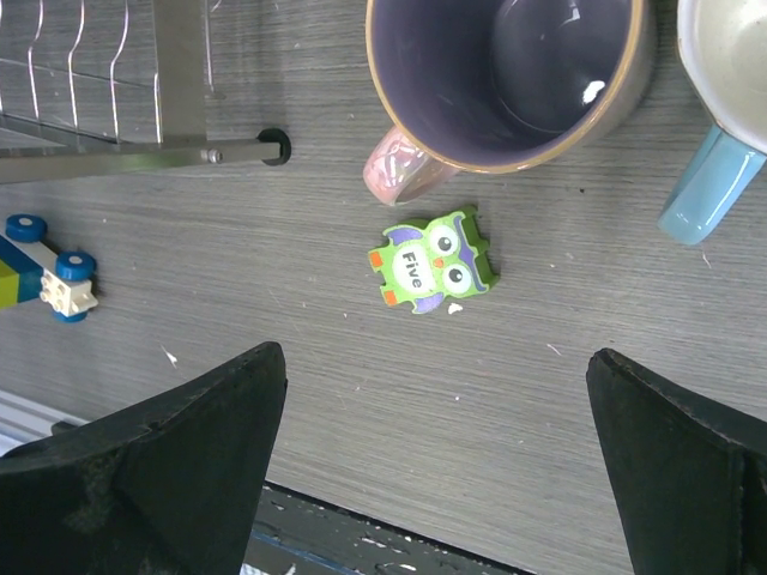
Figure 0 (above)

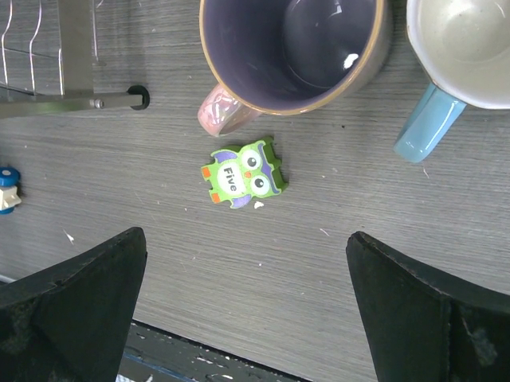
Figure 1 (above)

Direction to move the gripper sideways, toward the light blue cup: right.
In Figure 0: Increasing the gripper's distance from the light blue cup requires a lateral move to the left.
